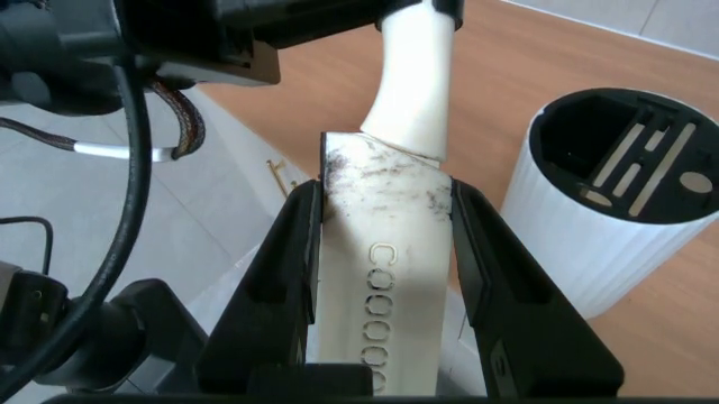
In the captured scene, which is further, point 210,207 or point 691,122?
point 210,207

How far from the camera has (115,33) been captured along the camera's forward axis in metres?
0.129

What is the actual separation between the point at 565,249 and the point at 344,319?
0.219 metres

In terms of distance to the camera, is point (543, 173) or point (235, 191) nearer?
point (543, 173)

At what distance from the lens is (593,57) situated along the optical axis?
67.0 cm

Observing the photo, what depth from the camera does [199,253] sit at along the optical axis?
123.6 cm

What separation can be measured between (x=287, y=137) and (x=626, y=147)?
0.523 meters

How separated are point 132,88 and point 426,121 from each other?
0.124m

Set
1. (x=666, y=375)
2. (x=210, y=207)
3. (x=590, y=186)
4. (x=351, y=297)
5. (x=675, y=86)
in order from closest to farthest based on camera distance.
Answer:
(x=351, y=297) < (x=590, y=186) < (x=666, y=375) < (x=675, y=86) < (x=210, y=207)

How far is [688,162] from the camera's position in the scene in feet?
0.913

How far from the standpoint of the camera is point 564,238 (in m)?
0.292

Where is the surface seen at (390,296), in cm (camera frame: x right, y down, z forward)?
(1.4, 4.2, 16.3)

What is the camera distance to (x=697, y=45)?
61.0cm

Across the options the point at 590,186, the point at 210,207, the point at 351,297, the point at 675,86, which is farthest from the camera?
the point at 210,207

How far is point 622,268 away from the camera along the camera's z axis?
28.2 centimetres

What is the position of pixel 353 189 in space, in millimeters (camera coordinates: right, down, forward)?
(-2, -6, 167)

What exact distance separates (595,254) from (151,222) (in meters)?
1.097

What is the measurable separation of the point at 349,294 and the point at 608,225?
207 mm

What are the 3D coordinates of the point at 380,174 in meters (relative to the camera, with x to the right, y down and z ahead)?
(0.010, -0.013, 0.168)

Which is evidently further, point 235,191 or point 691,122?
point 235,191

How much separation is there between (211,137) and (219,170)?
4.66 inches

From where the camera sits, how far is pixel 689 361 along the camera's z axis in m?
0.366

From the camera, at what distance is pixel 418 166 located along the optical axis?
0.557 feet
